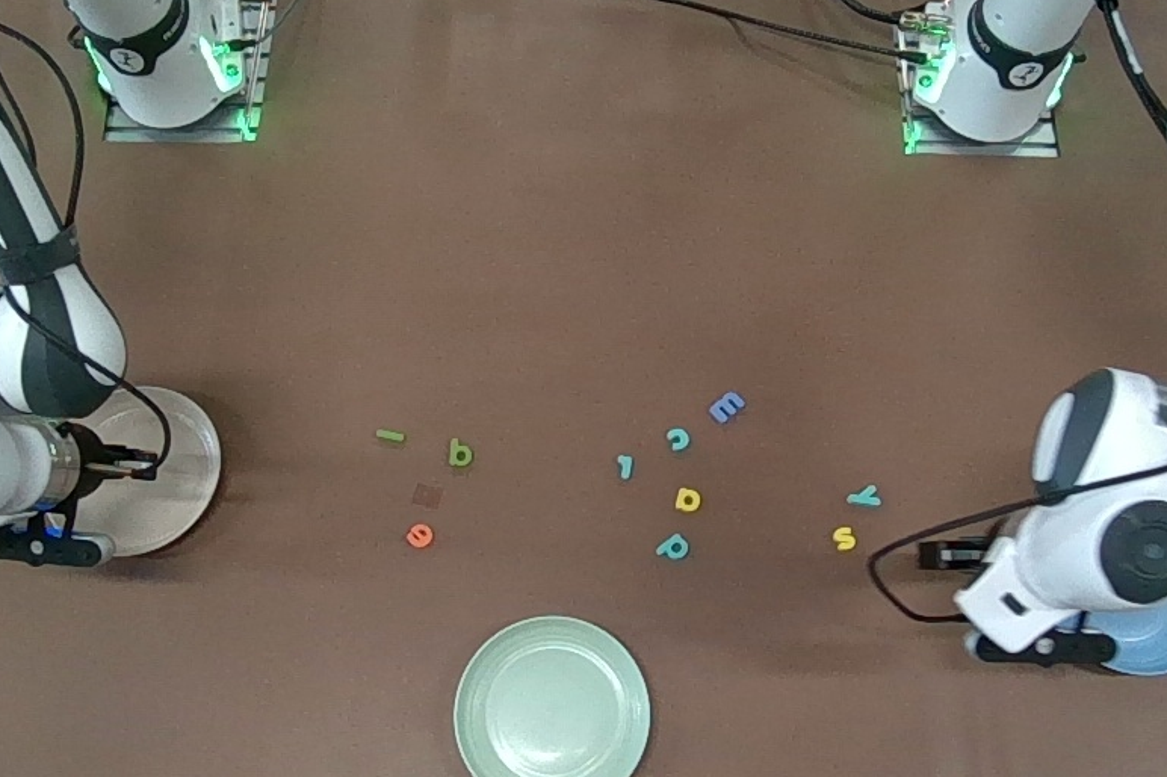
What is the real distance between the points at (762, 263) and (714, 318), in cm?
9.5
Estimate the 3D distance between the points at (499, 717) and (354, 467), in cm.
32.7
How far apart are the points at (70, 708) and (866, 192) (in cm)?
109.9
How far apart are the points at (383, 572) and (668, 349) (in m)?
0.421
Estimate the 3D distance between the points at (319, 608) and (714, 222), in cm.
66.2
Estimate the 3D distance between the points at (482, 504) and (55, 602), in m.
0.473
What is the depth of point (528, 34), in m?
1.307
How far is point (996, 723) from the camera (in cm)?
102.0
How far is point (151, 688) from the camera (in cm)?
104.0
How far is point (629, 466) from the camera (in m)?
1.118
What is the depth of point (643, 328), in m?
1.180
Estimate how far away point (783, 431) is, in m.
1.138
